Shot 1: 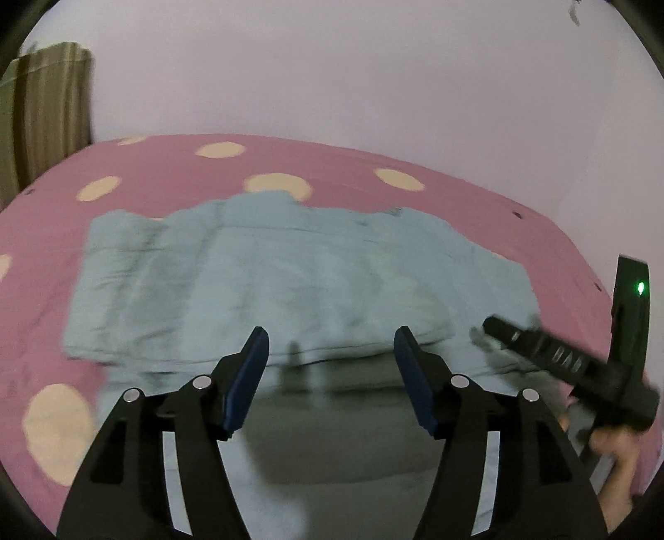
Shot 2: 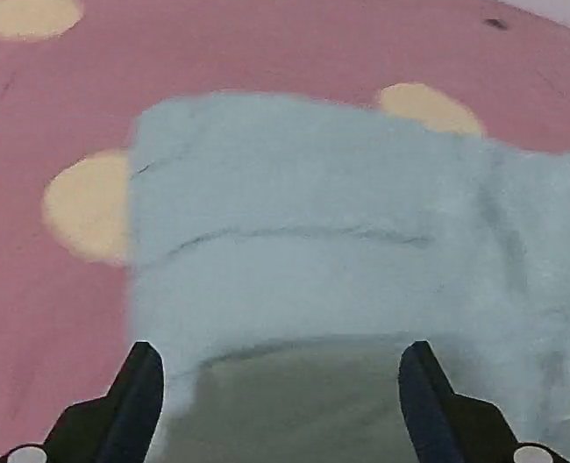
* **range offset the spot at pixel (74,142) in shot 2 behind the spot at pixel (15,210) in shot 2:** 1.9 inches
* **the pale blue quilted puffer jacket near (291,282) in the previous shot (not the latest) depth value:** 8.9 inches
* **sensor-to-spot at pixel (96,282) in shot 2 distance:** 10.8 inches
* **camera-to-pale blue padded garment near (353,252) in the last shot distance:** 11.2 inches
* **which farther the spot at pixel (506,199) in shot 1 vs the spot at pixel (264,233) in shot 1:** The spot at pixel (506,199) in shot 1
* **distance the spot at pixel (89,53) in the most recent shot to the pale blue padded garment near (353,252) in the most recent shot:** 10.8 inches
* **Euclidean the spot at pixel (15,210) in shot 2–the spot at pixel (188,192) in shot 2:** 4.0 inches
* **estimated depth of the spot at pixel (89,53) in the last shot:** 15.9 inches
